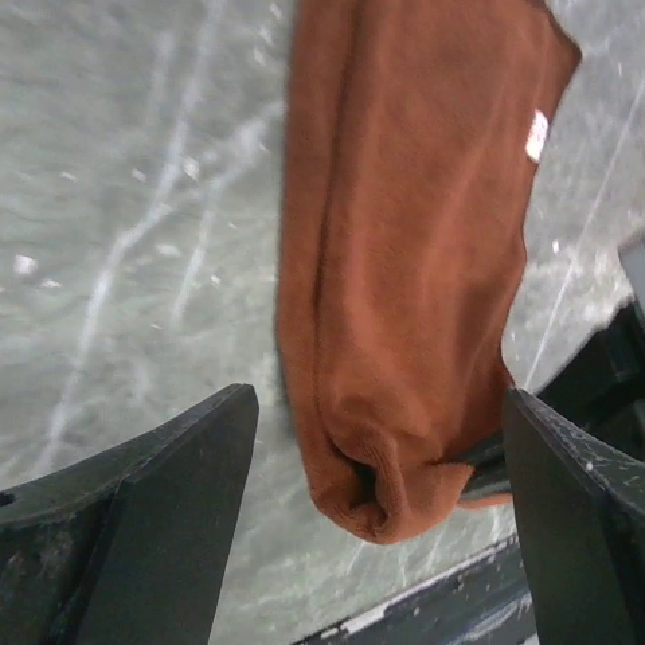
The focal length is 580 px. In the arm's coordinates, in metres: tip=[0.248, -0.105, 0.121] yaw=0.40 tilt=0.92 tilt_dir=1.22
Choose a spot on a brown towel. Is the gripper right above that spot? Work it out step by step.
Brown towel: at (425, 81)
Where the gripper would land: (193, 309)
Gap right in the image ≈ 0.105 m
Gap up in the image ≈ 0.095 m
Image right, in the arm's axes = (cos(yaw), sin(yaw)) = (cos(0.40), sin(0.40)) = (0.921, 0.389)
Image up, in the arm's axes = (-sin(yaw), cos(yaw)) = (-0.389, 0.921)
Move = gap right × image right + gap up × image up = 0.105 × (0.921, 0.389) + 0.095 × (-0.389, 0.921) = (0.060, 0.128) m
Target = tip + move = (0.248, -0.105) + (0.060, 0.128) = (0.308, 0.023) m
Length of the move = √(0.060² + 0.128²) = 0.141 m
Lined up (within 0.02 m)? 0.141 ≥ 0.02, so no
